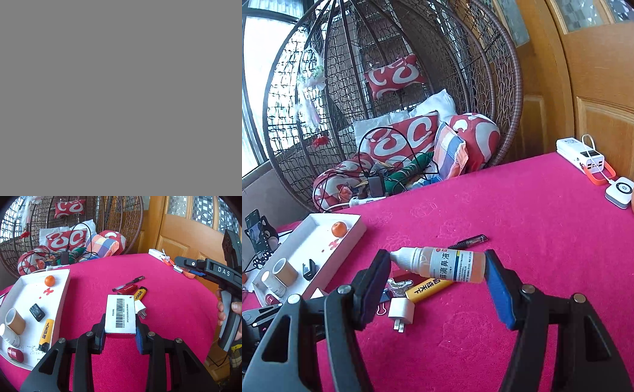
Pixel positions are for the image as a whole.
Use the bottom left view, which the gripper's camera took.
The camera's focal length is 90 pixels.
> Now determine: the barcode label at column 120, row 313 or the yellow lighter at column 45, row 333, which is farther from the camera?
The yellow lighter
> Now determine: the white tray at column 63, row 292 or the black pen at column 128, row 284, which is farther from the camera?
The black pen
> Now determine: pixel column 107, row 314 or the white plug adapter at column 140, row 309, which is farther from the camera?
The white plug adapter at column 140, row 309
